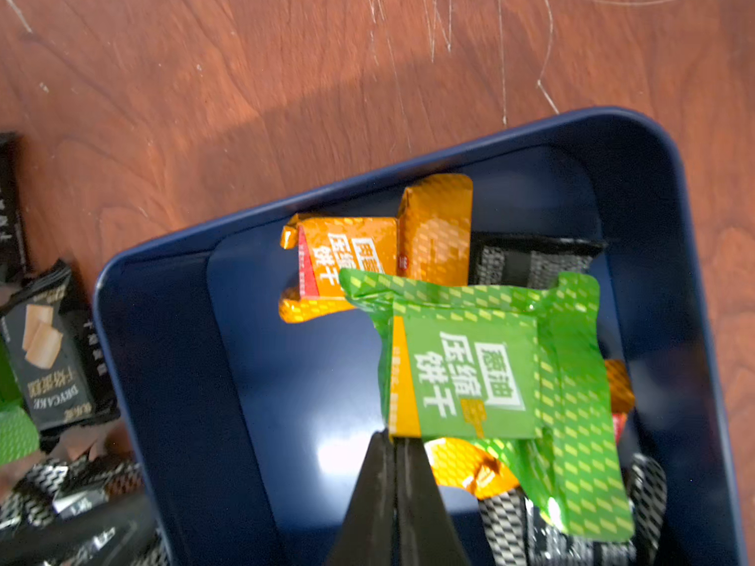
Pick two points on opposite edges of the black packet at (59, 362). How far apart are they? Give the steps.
Real size ~ 7.8 cm
Opposite edges: (30, 282), (81, 423)
Apparent size = sqrt((81 - 30)**2 + (423 - 282)**2) = 150 px
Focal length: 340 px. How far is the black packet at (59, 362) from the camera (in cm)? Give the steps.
Depth = focal length * real size / apparent size = 340 * 7.8 / 150 = 17.7 cm
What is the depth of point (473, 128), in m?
0.15
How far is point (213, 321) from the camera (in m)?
0.17
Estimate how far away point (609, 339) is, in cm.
14.8
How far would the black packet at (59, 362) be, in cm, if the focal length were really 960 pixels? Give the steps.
Depth = focal length * real size / apparent size = 960 * 7.8 / 150 = 49.9 cm
